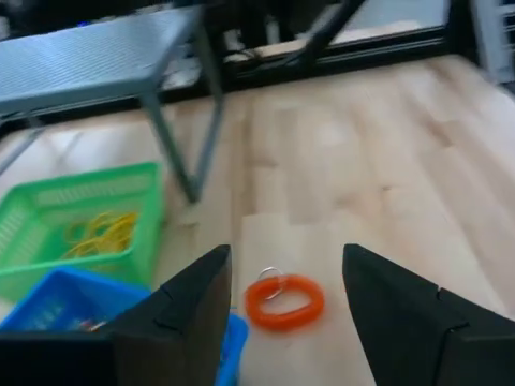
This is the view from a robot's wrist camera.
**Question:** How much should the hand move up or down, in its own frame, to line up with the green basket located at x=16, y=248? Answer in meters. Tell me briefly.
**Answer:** Go 0.097 meters down.

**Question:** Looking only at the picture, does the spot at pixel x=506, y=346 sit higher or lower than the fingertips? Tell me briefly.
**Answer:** In the picture, the spot at pixel x=506, y=346 appears lower than the fingertips.

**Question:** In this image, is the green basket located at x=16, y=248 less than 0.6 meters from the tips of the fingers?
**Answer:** Yep.

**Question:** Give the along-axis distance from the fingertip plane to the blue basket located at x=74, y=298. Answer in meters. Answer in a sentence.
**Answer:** Depth-wise, along the approach, the blue basket located at x=74, y=298 lies in front of the fingers by 0.107 meters.

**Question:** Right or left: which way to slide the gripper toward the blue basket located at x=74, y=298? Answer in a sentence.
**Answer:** From the hand's current position, the blue basket located at x=74, y=298 is to the left.

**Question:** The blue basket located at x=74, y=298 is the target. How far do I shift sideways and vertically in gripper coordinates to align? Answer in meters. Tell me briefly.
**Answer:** Go 0.139 meters left and 0.095 meters down.

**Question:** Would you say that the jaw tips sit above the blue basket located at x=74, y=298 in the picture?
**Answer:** Yep.

